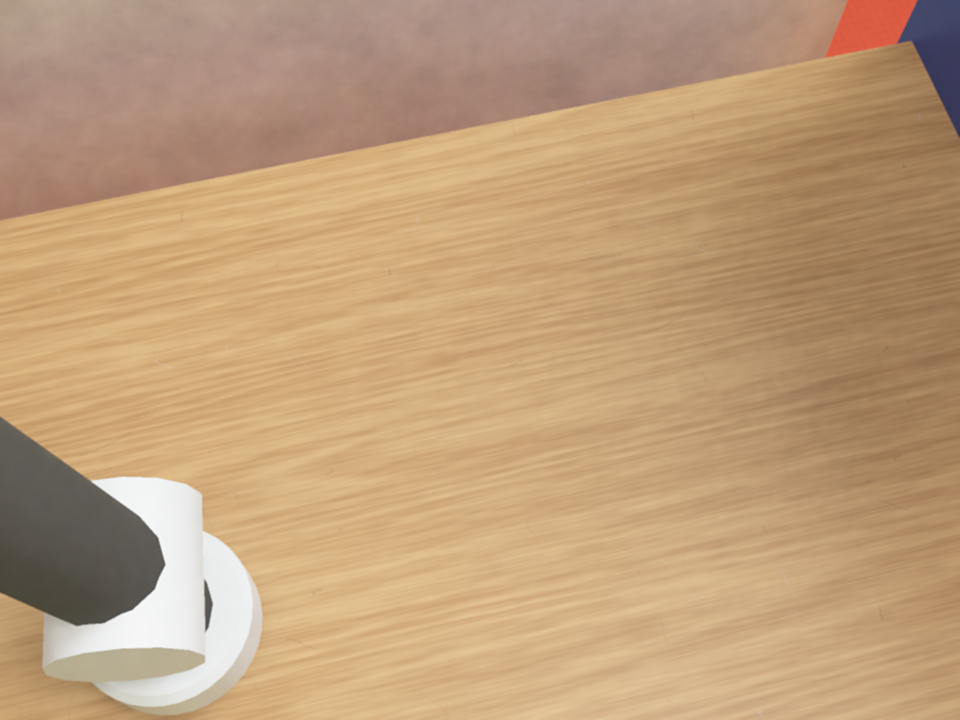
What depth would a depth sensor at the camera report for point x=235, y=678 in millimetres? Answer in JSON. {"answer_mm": 562}
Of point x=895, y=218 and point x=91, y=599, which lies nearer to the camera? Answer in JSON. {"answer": "point x=91, y=599"}
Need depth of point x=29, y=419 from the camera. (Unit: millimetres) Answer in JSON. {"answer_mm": 630}
